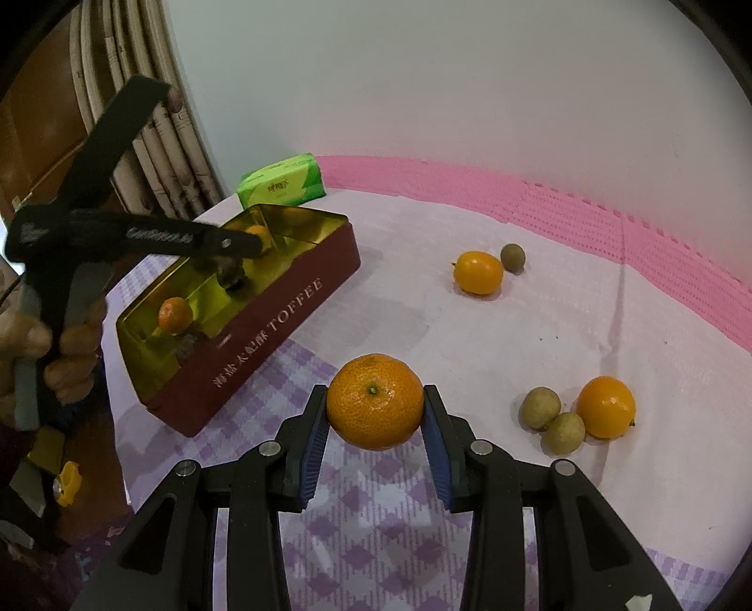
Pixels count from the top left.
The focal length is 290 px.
Prompt: If a robot that mixes up left and right were told to grab the one on the right in this view, which of the mandarin at (375, 401) or the small brown fruit at (513, 257) would it grab?
Response: the mandarin

Prompt: Which has less clearance from the photo's bottom edge, the mandarin at (375, 401) or the orange at (478, 273)?
Response: the mandarin

Prompt: If we want the green tissue pack and the orange at (478, 273) less likely to touch, which way should the orange at (478, 273) be nudged sideways in the picture, left or right?
Response: right

Prompt: A gripper starting at the camera moves straight at a fixed speed. Which of the small brown fruit at (513, 257) or the green tissue pack takes less time to reach?
Response: the small brown fruit

Prompt: Taking image rows numbered from the bottom, is the row of the mandarin at (375, 401) minus the row of the green tissue pack positive or negative?
Response: negative

Prompt: Suppose the small brown fruit at (513, 257) gets bumped leftward in the photo. Does that move it toward the centre?
Response: yes

